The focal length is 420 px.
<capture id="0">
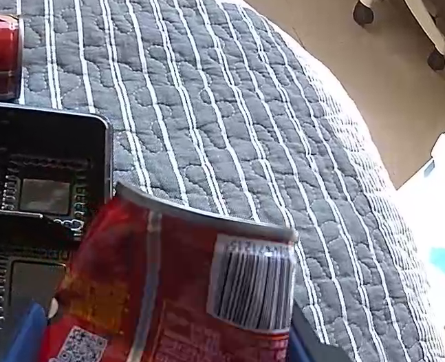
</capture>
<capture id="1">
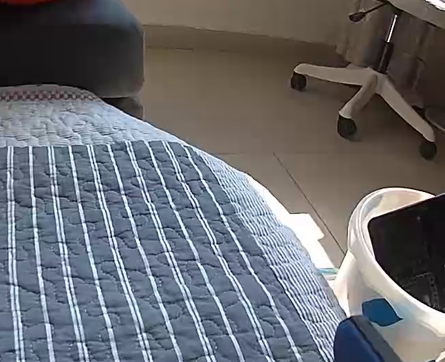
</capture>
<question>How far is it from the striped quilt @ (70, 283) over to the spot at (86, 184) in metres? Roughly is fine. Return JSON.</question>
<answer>{"result_m": 0.12}</answer>
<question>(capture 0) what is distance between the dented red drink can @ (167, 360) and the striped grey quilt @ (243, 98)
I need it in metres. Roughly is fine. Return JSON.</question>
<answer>{"result_m": 0.23}</answer>
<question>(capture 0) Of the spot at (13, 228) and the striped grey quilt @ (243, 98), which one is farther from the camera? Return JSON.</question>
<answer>{"result": "striped grey quilt @ (243, 98)"}</answer>
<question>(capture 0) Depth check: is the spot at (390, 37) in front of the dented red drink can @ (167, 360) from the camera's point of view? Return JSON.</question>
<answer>{"result": false}</answer>
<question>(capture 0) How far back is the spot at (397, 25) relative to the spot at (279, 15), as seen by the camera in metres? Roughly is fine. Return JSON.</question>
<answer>{"result_m": 0.32}</answer>
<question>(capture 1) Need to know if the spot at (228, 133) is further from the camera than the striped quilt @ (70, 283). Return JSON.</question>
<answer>{"result": true}</answer>
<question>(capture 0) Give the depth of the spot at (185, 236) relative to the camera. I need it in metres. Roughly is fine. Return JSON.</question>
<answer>{"result_m": 0.09}</answer>
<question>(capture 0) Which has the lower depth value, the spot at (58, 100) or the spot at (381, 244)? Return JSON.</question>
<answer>{"result": "spot at (58, 100)"}</answer>
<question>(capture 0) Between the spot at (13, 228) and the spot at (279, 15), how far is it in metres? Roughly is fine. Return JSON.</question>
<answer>{"result_m": 0.90}</answer>
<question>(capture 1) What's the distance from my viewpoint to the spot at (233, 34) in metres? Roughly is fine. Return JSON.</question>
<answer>{"result_m": 1.63}</answer>
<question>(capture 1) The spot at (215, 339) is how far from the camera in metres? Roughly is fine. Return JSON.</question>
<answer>{"result_m": 0.29}</answer>
